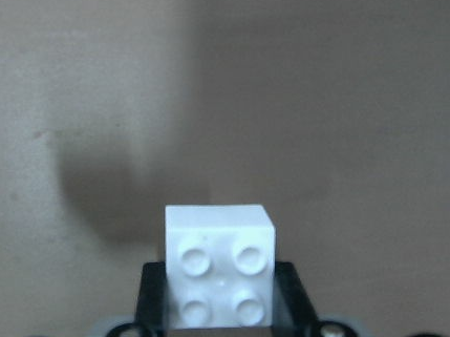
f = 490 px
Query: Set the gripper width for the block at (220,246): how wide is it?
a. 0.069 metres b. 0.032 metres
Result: b. 0.032 metres
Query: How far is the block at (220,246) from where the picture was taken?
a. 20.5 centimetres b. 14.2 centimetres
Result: b. 14.2 centimetres
